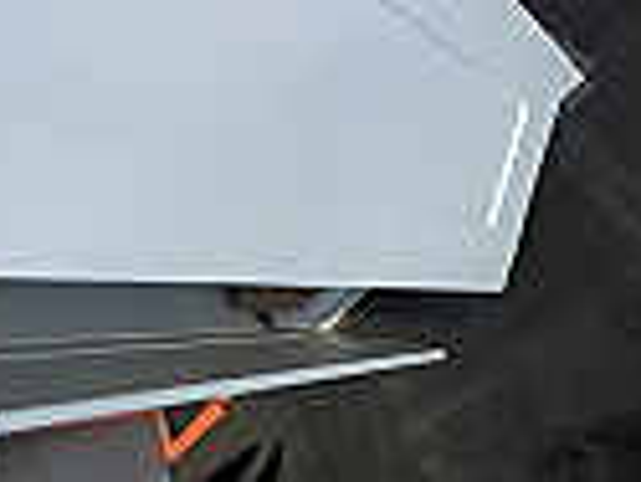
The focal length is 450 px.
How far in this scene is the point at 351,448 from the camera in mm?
1052

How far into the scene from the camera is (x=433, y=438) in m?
0.898

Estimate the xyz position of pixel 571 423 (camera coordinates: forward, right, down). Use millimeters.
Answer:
(715, 418, 303)

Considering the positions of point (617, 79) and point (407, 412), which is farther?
point (407, 412)

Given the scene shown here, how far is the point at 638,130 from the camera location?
68.9 cm

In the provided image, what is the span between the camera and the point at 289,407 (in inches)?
48.01

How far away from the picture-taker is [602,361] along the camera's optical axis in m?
0.693

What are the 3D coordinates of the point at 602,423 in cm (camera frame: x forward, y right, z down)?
(68.2, 45.0, 29.0)

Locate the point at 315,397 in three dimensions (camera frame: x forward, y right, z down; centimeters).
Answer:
(115.3, -1.1, 40.4)

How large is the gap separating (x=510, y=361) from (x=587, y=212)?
11.68 inches

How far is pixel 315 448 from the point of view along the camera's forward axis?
3.722 ft

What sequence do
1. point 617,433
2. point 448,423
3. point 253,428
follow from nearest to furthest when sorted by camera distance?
1. point 617,433
2. point 448,423
3. point 253,428

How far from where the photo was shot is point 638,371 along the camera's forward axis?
656mm

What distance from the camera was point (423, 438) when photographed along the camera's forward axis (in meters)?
0.914

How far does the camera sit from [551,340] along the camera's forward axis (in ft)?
2.468

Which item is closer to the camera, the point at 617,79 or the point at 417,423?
the point at 617,79

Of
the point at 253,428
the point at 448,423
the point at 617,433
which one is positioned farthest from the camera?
the point at 253,428

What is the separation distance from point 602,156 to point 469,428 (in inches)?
21.68

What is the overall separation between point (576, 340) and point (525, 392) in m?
0.131

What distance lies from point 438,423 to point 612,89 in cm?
69.5

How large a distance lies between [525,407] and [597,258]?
289mm

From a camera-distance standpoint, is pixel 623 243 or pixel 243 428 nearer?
pixel 623 243

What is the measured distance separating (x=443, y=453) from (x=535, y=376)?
0.255 m
